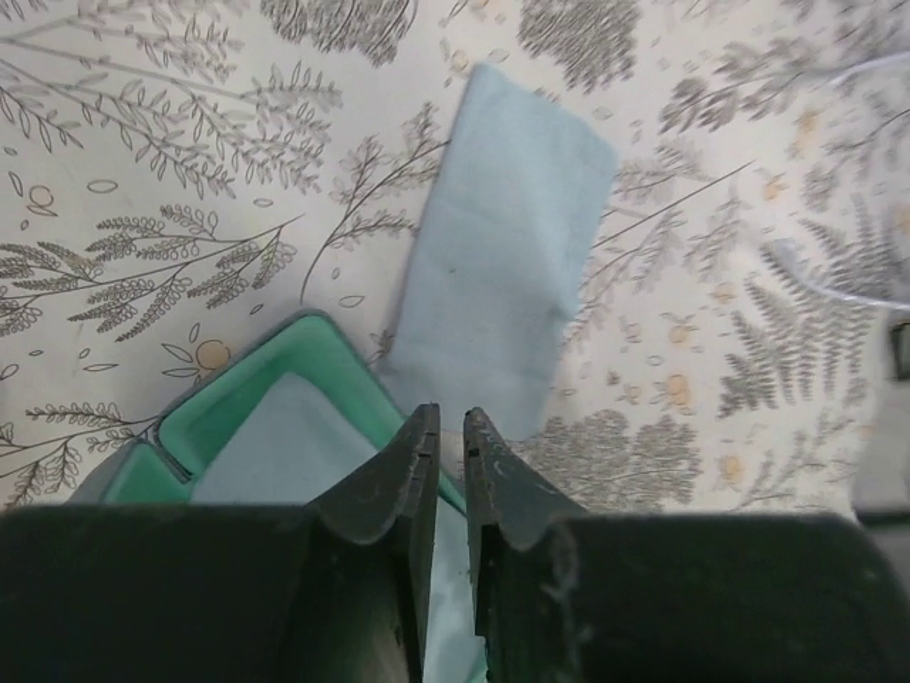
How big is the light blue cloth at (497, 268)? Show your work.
Physical size ≈ 13.8 cm
Endpoints: (453, 430), (545, 99)
Size in the image = sqrt((545 - 453)^2 + (430 - 99)^2) = 344 px
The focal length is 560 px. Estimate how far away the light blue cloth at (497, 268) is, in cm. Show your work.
Depth = focal length * physical size / size in the image = 560 * 13.8 / 344 = 22.5 cm
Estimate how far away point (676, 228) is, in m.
0.25
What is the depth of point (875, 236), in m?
0.30
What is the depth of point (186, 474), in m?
0.18
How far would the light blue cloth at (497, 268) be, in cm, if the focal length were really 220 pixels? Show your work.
Depth = focal length * physical size / size in the image = 220 * 13.8 / 344 = 8.8 cm
